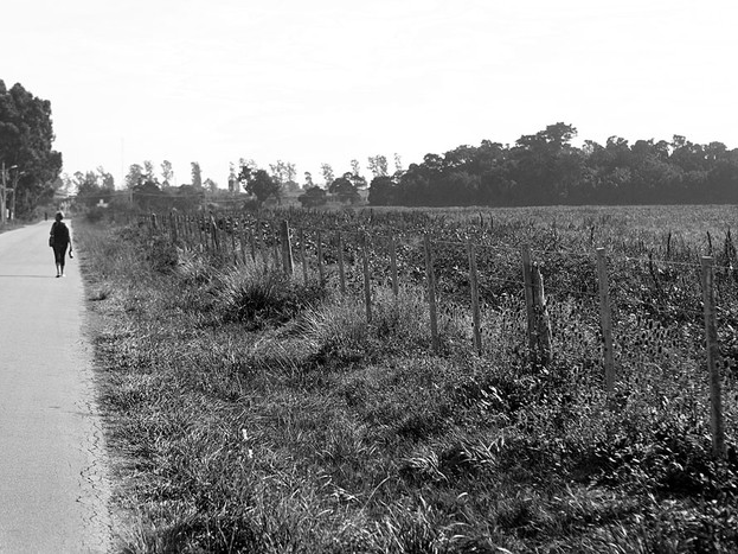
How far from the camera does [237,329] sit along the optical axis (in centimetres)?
1214

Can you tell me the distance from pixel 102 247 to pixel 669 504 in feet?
97.7

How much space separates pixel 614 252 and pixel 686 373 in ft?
43.2

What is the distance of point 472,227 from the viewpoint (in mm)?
28596

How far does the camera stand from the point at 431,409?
723 cm

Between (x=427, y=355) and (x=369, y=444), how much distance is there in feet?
7.37

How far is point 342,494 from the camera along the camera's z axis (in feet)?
18.5

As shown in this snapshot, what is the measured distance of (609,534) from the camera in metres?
4.33

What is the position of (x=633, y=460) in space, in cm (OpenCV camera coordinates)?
(158, 110, 525)

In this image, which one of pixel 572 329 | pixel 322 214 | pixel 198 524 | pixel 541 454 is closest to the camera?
pixel 198 524

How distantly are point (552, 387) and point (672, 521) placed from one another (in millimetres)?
2570

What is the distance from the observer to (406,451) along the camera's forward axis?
666 centimetres

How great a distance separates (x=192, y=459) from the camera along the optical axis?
5987mm

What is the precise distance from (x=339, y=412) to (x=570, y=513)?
3233 millimetres

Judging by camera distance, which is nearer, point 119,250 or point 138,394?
point 138,394

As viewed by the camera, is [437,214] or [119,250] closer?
[119,250]

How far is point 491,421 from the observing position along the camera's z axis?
6602 mm

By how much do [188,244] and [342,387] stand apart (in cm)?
1754

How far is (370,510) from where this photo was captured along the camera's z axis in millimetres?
5324

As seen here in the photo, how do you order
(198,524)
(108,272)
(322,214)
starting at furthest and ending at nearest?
1. (322,214)
2. (108,272)
3. (198,524)

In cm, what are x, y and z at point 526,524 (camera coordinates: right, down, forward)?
(87, 137, 485)

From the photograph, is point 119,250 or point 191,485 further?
point 119,250

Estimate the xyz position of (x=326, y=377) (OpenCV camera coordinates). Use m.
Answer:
(-0.43, 1.02, 8.91)
